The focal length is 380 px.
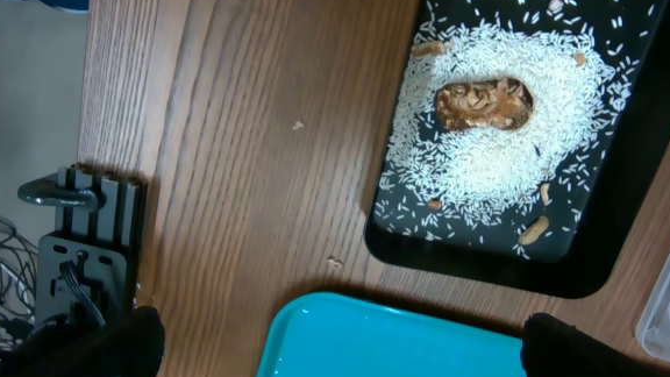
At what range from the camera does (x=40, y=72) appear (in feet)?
3.287

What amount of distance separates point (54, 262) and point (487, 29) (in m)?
0.373

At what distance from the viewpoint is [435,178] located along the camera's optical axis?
0.293 metres

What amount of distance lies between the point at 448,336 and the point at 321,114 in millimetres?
222

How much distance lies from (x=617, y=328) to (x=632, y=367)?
1.112ft

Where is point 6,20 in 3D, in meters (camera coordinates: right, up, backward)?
(-0.831, 0.425, -0.977)

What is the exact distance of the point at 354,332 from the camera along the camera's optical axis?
0.333 m

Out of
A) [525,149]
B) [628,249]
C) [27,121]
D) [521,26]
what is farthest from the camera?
[27,121]

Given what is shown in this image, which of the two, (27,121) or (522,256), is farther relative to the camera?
(27,121)

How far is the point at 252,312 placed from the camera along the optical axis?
334 mm

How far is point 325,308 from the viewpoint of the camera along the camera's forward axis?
328mm

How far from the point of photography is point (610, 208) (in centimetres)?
28.5

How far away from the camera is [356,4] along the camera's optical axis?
26.7cm

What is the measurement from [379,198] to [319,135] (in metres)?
0.069

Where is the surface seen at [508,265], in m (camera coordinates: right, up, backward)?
(0.143, -0.064, -0.305)

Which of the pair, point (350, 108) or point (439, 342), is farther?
point (439, 342)

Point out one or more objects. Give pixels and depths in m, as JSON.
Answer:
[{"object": "black clamp", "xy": [82, 233], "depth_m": 0.300}]

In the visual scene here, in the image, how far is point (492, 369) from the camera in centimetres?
33.7
